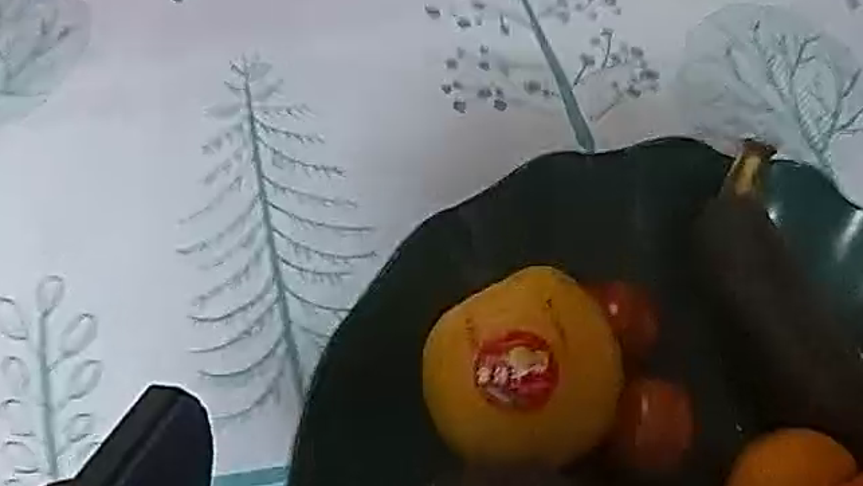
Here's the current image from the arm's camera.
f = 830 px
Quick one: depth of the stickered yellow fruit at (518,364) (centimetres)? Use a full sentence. The camera depth at the stickered yellow fruit at (518,364) is 19.1 cm.
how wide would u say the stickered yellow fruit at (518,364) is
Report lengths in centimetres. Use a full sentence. From the image, the width of the stickered yellow fruit at (518,364) is estimated at 5.0 cm.
